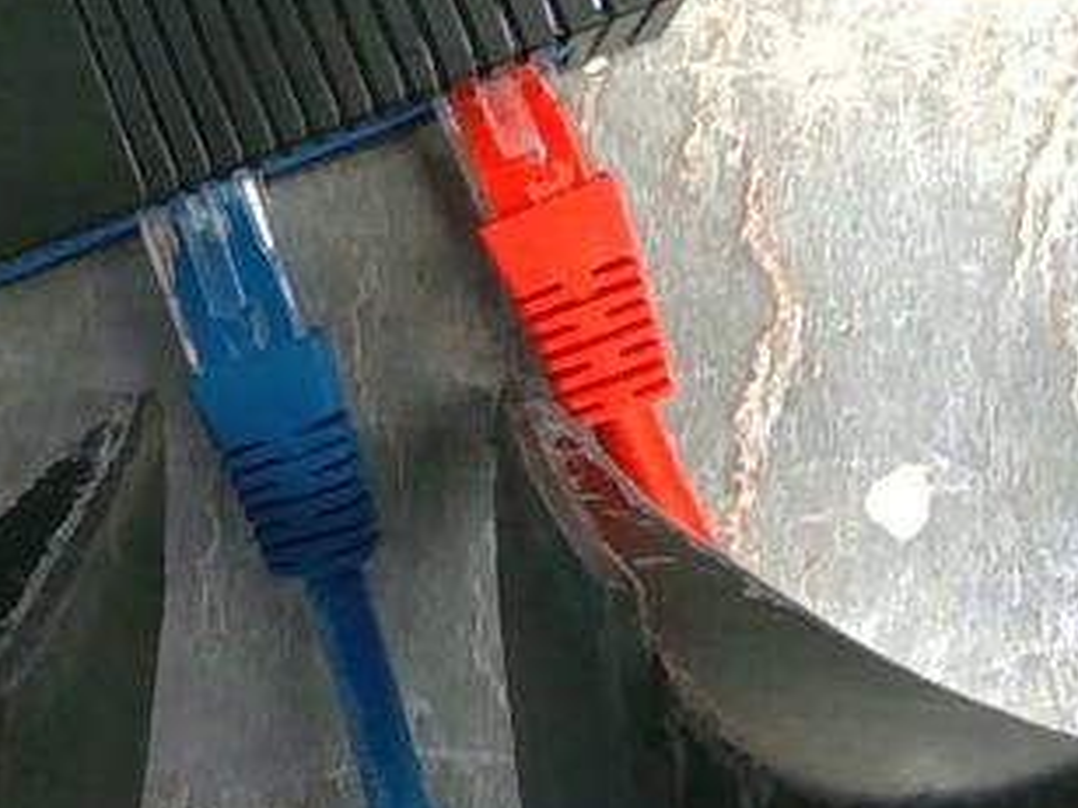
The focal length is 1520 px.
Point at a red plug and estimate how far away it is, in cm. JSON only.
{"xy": [561, 246], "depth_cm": 14.3}
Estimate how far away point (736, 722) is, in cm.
7.3
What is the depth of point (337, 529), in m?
0.148
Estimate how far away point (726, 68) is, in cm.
15.5
